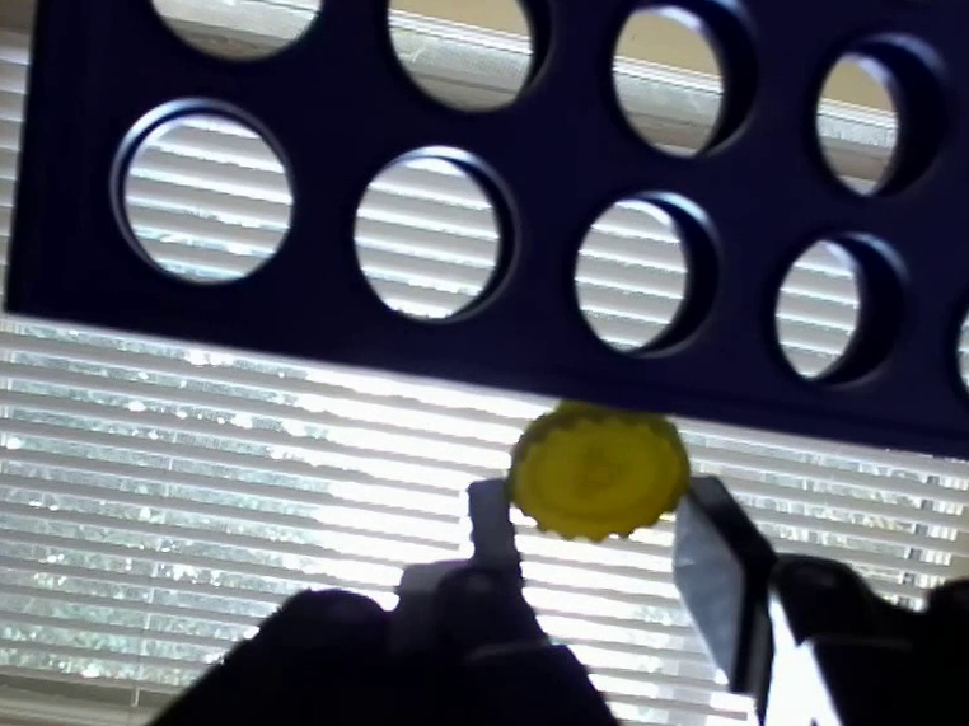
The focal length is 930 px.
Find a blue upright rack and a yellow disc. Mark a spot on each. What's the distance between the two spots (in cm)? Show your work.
Blue upright rack: pixel (547, 172), depth: about 14.7 cm
Yellow disc: pixel (597, 473), depth: about 16.2 cm
Gap across the image: about 5.0 cm
Depth gap = 16.2 - 14.7 = 1.5 cm
Total distance = sqrt(gap across the image^2 + depth gap^2) = sqrt(5.0^2 + 1.5^2) = 5.2 cm
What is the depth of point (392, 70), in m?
0.140
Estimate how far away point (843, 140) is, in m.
0.740
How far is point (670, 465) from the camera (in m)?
0.162
